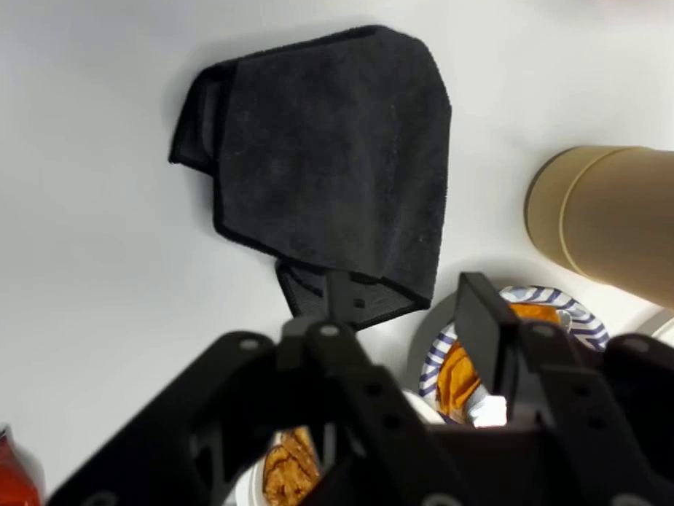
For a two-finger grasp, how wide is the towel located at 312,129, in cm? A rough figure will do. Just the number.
17
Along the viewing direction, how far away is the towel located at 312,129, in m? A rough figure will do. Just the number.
0.34
